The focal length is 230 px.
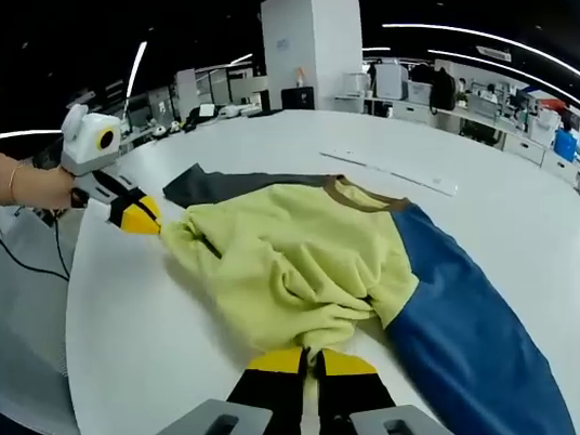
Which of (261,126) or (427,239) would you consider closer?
(427,239)

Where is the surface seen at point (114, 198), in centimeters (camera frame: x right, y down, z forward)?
(-20.8, -2.8, 21.2)

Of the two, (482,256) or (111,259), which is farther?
(111,259)

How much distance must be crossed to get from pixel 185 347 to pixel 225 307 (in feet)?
0.161

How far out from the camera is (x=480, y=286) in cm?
15.1

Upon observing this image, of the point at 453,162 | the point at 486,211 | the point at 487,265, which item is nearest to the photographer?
the point at 487,265

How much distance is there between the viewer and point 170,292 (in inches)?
7.78

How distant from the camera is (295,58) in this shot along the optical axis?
2.658 meters

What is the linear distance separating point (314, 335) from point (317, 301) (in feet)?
0.082

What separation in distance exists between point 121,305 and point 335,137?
607 mm

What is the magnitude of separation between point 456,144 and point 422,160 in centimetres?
28.2

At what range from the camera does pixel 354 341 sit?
144mm

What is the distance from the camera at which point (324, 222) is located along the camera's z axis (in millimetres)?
239

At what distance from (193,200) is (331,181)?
0.747ft

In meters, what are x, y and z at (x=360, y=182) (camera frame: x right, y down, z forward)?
(0.113, -0.058, 0.355)

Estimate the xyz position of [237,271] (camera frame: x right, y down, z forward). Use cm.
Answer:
(-4.3, 4.3, 18.0)

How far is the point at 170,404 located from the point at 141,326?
0.085 m

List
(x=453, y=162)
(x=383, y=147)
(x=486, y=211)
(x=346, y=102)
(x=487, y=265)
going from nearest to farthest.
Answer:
(x=487, y=265) → (x=486, y=211) → (x=453, y=162) → (x=383, y=147) → (x=346, y=102)

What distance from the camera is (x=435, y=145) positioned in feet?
1.730

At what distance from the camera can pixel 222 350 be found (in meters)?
0.145

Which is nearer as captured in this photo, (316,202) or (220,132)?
(316,202)

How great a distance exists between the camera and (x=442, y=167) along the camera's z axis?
1.302 feet

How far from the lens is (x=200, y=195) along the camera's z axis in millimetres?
370
